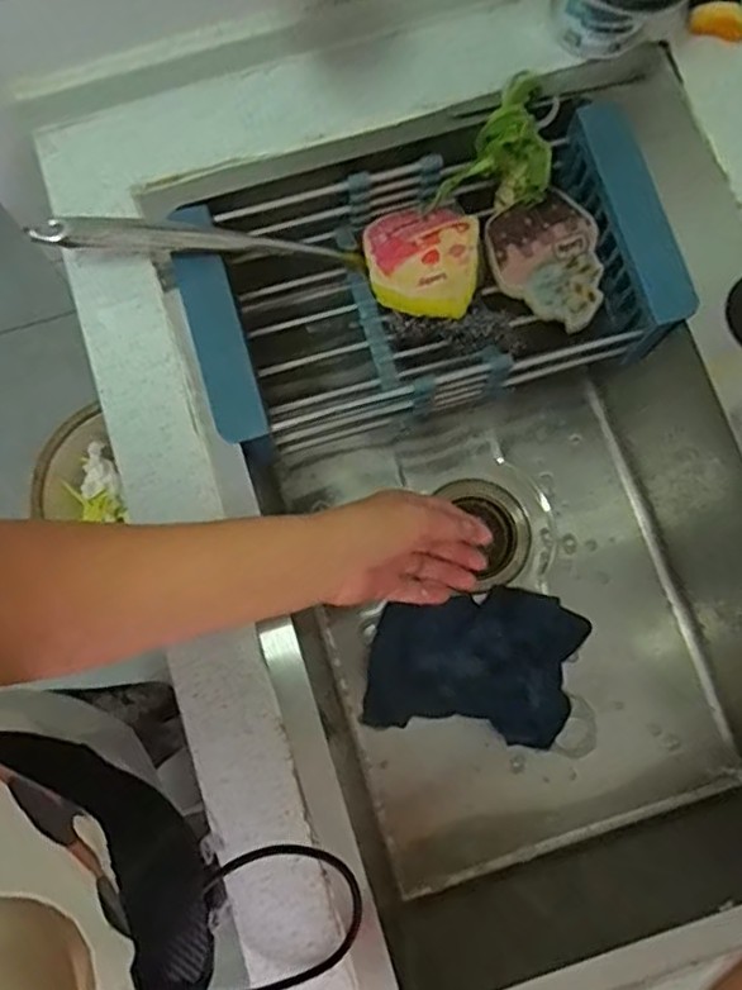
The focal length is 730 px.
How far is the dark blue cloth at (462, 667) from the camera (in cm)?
68.7
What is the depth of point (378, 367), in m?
0.566
